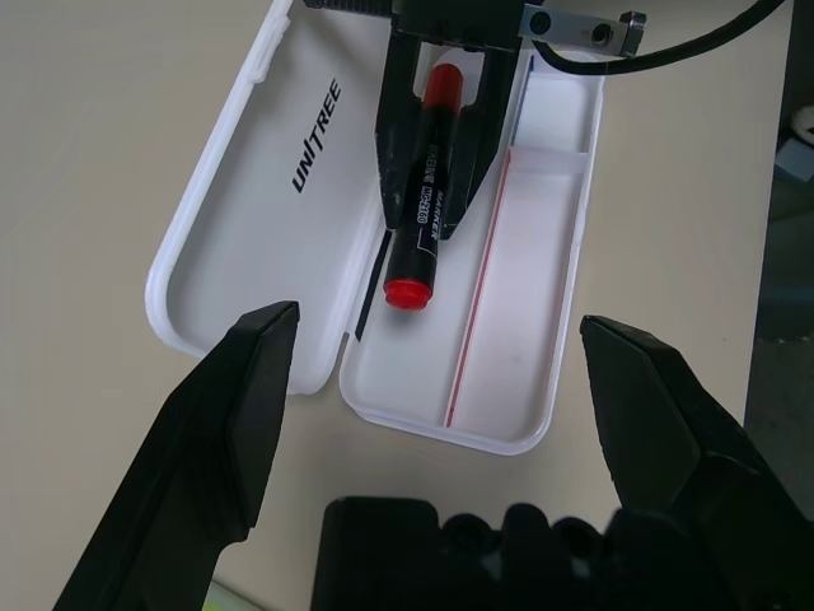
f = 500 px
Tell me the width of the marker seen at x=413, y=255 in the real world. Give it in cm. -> 1.6 cm.
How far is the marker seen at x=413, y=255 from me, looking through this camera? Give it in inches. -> 7.3 in.
